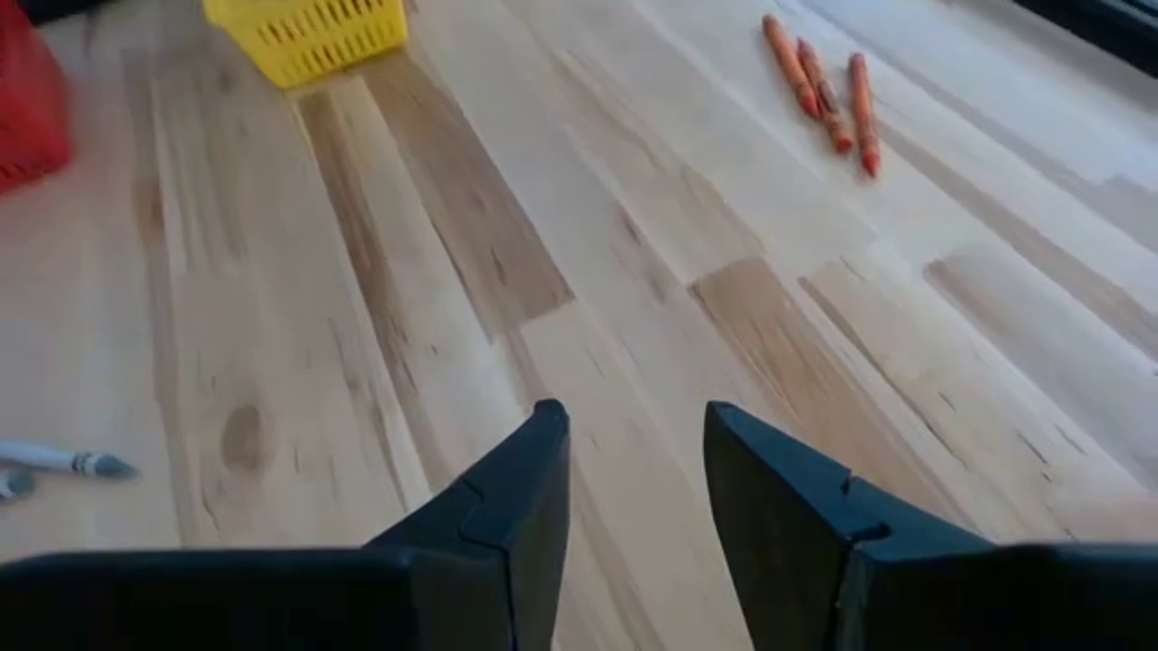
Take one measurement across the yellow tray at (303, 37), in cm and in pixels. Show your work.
Physical size ~ 9.4 cm
Edge pixels: (239, 44), (400, 44)
Size in the image = 400 - 239 = 161 px
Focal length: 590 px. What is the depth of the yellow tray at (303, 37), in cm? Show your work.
Distance from the camera = focal length * physical size / size in the image = 590 * 9.4 / 161 = 34.4 cm
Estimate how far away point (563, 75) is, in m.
0.355
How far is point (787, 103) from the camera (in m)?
0.320
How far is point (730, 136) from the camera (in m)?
0.311
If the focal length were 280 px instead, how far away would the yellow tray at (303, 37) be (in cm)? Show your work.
Distance from the camera = focal length * physical size / size in the image = 280 * 9.4 / 161 = 16.3 cm
